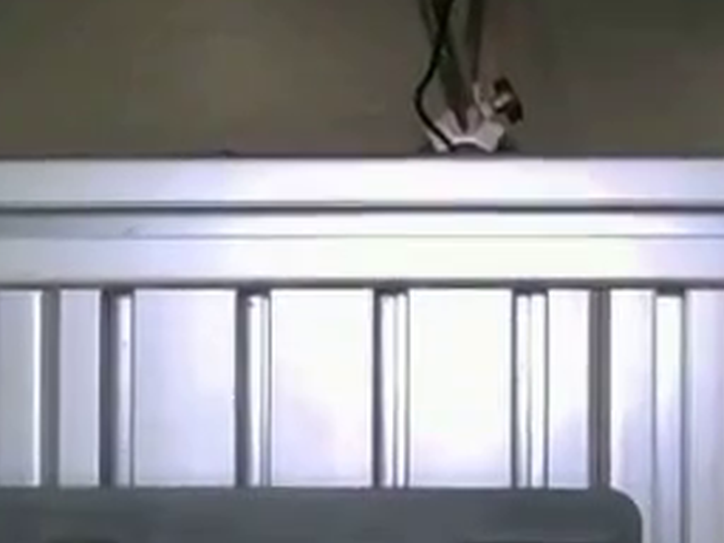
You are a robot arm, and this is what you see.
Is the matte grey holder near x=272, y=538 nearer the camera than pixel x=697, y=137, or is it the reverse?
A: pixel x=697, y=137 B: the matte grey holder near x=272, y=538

B

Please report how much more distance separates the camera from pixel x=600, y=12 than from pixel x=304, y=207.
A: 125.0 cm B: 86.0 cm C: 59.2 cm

B

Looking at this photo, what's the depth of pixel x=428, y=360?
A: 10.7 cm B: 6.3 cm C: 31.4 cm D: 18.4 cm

C

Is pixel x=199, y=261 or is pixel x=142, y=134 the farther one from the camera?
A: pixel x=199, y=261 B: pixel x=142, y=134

B

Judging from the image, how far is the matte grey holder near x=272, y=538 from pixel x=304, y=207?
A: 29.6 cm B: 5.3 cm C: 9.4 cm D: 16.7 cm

C

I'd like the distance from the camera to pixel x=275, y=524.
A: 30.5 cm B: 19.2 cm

A

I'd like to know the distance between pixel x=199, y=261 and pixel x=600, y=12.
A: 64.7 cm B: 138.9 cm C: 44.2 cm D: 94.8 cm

D

